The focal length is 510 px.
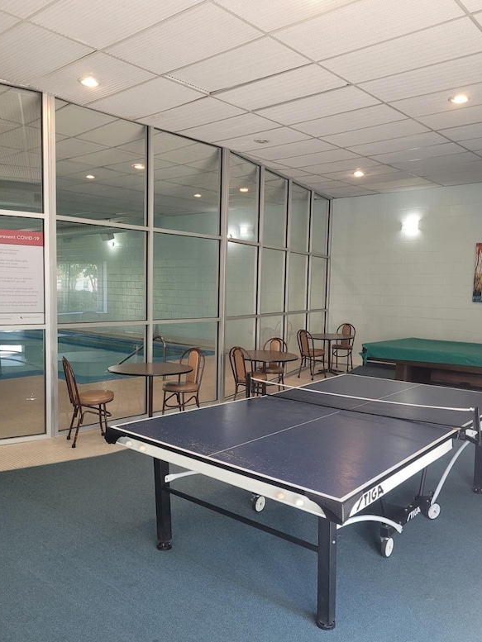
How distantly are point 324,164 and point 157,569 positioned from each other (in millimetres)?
5823

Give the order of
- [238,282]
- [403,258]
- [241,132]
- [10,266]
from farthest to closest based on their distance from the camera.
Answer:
[403,258]
[238,282]
[241,132]
[10,266]

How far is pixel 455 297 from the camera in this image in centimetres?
834

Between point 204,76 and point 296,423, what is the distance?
115 inches

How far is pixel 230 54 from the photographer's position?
3.73m

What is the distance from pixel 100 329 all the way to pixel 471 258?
603 cm

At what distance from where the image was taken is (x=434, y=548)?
9.44 feet

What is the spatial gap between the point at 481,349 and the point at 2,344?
600cm

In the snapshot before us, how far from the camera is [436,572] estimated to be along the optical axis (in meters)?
2.63

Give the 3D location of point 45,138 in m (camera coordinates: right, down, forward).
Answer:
(-1.79, -1.67, 4.64)

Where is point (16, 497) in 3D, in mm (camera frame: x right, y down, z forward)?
(-1546, 1222, 3478)

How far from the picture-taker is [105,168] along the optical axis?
543 cm

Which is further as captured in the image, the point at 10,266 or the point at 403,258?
the point at 403,258

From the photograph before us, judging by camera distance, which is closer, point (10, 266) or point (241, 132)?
point (10, 266)

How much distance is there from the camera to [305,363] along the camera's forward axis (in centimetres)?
901

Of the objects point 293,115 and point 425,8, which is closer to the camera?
point 425,8

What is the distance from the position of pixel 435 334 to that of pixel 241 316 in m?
3.63

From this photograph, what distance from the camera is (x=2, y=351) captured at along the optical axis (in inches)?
185

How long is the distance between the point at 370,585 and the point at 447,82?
3812mm

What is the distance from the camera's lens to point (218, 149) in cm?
635

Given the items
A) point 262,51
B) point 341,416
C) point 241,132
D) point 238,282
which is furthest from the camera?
point 238,282

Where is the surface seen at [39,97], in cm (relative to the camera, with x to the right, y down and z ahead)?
(-181, -201, 457)

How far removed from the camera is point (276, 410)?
3147 millimetres
